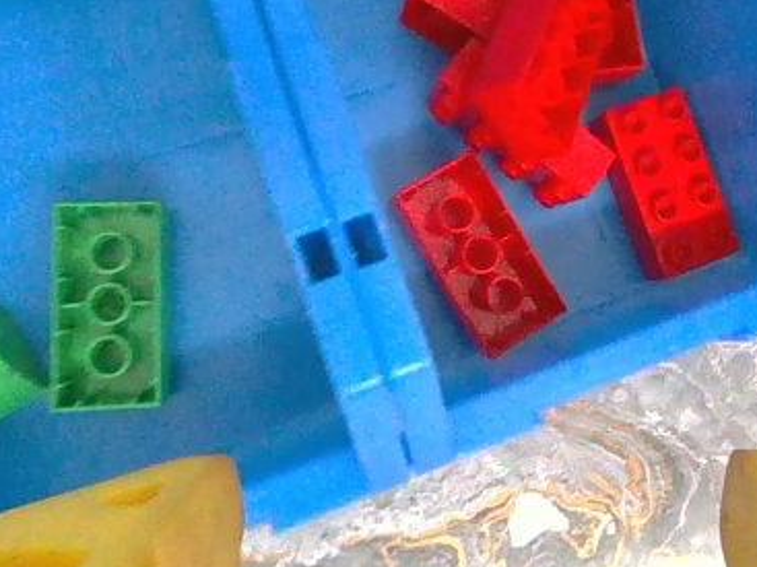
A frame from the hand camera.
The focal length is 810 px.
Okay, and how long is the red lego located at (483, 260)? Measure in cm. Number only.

6.4

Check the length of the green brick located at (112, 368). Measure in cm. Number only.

6.4

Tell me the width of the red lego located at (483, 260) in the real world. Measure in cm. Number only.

3.3

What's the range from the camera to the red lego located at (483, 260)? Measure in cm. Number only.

27.6

